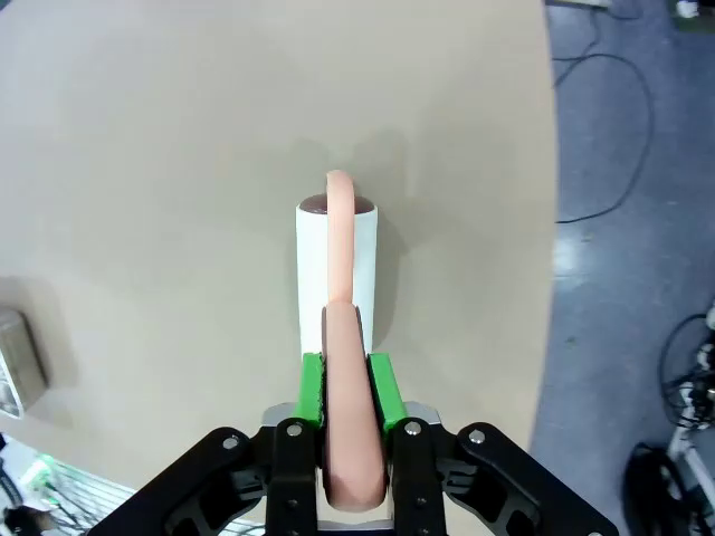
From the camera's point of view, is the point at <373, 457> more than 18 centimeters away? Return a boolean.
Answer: False
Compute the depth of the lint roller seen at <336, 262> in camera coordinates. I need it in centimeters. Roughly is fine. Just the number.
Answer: 18
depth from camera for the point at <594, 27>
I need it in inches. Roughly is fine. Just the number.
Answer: 34
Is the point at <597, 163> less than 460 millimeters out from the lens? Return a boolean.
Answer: False
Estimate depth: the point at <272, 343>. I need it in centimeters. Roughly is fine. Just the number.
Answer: 29
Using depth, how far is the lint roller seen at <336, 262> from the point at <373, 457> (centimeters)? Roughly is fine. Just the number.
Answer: 10
